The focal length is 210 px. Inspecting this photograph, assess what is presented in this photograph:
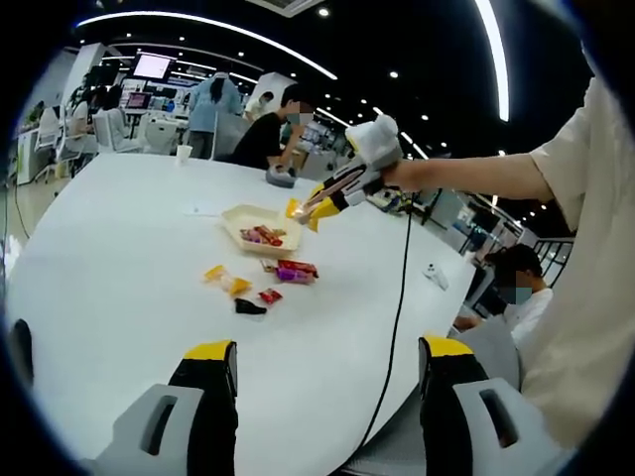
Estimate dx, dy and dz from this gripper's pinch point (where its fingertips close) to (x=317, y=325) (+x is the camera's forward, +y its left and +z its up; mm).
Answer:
(216, 7, -89)

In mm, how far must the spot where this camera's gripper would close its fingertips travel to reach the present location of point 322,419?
182

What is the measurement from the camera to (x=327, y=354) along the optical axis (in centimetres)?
29.5

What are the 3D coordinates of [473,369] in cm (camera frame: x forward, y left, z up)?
(6.2, -6.5, -5.5)

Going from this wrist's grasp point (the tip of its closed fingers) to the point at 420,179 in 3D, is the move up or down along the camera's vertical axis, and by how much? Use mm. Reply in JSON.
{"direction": "up", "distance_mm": 157}

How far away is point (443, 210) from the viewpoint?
4552 mm

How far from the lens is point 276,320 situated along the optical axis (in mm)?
313

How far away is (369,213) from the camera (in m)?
1.262

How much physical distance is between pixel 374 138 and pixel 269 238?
1.074ft

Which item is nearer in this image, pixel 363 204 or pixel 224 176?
pixel 224 176

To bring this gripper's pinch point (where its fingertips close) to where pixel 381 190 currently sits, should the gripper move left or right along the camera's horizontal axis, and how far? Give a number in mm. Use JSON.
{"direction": "right", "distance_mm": 98}

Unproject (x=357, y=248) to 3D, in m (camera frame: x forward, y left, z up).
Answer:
(0.704, -0.114, -0.015)

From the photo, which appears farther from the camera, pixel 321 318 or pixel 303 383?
pixel 321 318

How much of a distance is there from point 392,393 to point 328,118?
5.867m

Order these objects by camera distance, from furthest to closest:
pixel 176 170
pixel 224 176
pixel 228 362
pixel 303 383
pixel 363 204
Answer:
1. pixel 363 204
2. pixel 224 176
3. pixel 176 170
4. pixel 303 383
5. pixel 228 362

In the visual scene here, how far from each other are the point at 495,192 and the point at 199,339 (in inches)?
19.30

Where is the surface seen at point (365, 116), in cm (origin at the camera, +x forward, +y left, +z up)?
(479.2, -111.3, 339.3)

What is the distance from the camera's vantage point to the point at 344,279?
19.94 inches

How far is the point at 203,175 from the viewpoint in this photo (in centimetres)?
70.6

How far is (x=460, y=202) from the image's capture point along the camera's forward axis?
4.294 m

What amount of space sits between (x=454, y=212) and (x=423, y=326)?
16.231 feet

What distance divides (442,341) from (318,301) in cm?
31.8

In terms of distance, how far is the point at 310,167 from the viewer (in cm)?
506.0

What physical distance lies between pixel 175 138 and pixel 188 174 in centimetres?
198.0

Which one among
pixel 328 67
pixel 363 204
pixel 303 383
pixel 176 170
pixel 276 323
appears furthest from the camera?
pixel 328 67

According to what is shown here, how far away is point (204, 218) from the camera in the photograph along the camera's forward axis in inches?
18.26

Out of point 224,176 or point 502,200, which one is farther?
point 502,200
